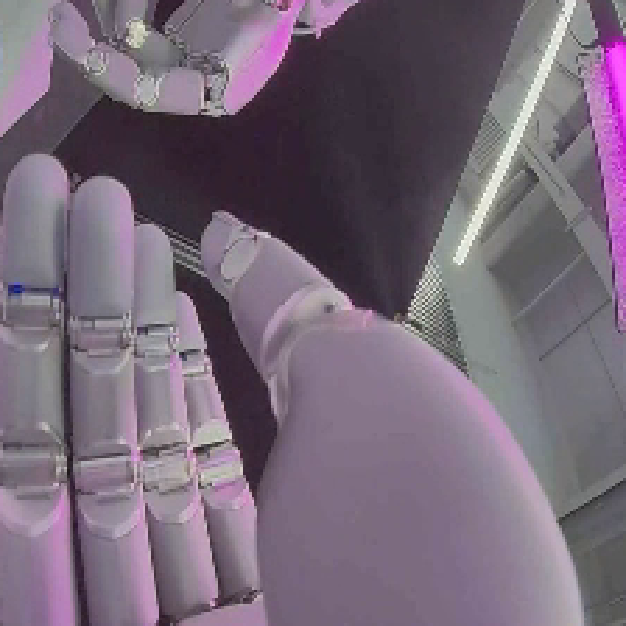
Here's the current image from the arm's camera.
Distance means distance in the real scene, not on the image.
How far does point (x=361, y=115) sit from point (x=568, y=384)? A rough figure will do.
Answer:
2.2 m
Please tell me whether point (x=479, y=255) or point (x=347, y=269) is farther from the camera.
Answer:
point (x=479, y=255)
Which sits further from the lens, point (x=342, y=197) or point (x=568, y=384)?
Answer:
point (x=568, y=384)
